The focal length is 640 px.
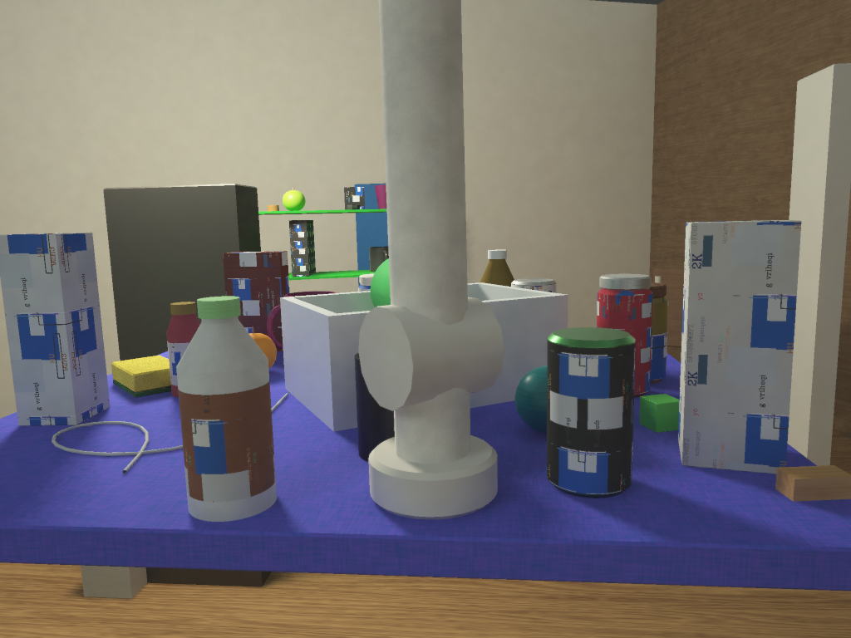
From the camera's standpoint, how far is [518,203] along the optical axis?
14.047 ft

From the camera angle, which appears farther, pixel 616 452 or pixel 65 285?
pixel 65 285

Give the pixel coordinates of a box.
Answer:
[53, 327]

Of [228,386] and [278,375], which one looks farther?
[278,375]

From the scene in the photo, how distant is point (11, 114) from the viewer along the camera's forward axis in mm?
3486

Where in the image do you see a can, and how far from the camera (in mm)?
(590, 410), 471 mm

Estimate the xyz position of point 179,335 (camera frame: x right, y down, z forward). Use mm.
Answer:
(-304, 20, 791)

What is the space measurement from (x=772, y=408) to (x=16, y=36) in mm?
4158

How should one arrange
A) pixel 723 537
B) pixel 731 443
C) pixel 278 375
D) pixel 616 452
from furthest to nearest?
pixel 278 375, pixel 731 443, pixel 616 452, pixel 723 537

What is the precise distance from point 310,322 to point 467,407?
0.906 ft

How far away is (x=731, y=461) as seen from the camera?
53.0cm

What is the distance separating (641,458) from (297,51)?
3.791 meters

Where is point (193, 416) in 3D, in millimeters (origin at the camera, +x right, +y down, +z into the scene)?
(-165, 69, 453)

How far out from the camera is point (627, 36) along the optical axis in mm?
4305

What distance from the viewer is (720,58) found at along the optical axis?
3.771 m

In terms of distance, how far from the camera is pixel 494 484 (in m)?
0.481

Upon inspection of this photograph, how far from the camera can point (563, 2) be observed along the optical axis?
13.665 feet

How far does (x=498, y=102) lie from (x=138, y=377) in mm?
3751

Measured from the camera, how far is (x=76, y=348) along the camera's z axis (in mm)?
699
